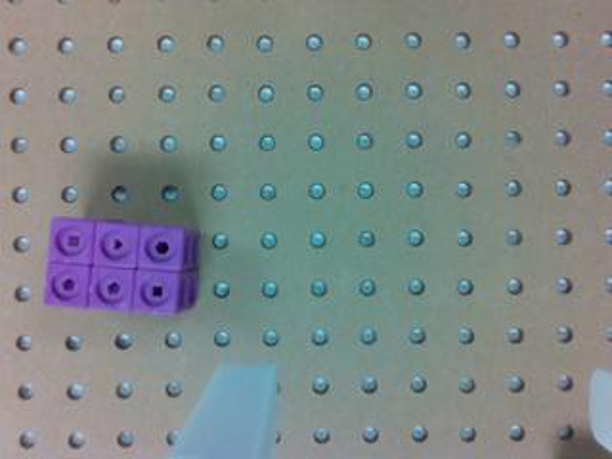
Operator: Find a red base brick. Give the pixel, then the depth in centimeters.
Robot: Not in this picture
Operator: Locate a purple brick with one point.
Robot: (119,264)
